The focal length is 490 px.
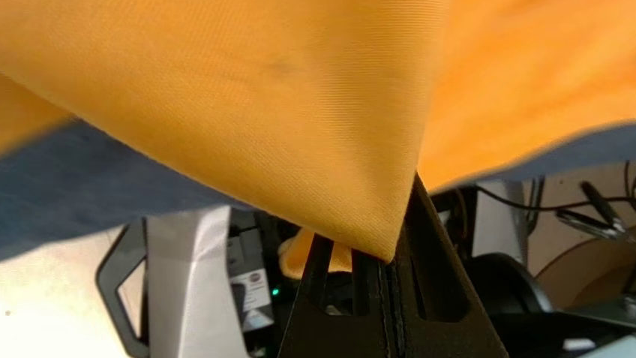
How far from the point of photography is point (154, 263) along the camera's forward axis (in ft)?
1.704

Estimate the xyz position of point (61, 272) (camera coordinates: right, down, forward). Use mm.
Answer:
(-371, 135, 709)

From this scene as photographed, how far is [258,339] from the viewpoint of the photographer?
61.5 centimetres

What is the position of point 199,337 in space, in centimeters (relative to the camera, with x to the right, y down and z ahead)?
(-13.4, 17.8, 54.9)

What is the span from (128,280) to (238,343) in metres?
0.146

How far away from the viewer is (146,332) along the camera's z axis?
0.565 meters

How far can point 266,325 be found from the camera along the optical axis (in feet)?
2.058

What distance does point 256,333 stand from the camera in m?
0.615

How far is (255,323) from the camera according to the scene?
61.0 centimetres

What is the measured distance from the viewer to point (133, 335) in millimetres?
562

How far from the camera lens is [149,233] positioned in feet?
1.684

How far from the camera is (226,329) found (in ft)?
1.842

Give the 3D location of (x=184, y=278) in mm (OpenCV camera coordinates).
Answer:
(-141, 104, 517)
